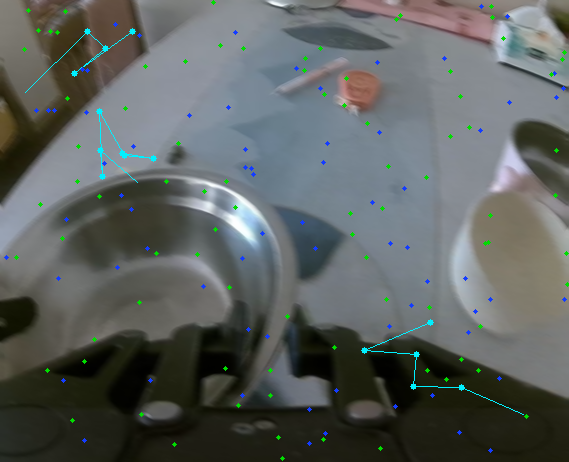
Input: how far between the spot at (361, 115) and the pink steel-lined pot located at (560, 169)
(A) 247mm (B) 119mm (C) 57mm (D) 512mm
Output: A
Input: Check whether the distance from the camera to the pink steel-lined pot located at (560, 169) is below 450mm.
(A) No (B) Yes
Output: B
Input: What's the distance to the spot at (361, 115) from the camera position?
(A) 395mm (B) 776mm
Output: A
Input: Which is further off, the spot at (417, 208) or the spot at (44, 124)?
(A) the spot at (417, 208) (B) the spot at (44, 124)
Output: B
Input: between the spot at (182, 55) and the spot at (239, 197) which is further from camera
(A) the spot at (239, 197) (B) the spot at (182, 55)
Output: B
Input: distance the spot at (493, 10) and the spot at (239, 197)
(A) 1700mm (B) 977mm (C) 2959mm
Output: B
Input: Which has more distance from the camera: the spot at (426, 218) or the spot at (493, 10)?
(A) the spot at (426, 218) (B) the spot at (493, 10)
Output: B
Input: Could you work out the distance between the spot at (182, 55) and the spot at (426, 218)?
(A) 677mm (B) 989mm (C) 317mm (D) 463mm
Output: D
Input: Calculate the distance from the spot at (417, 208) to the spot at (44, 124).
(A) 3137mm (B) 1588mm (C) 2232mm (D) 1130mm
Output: C
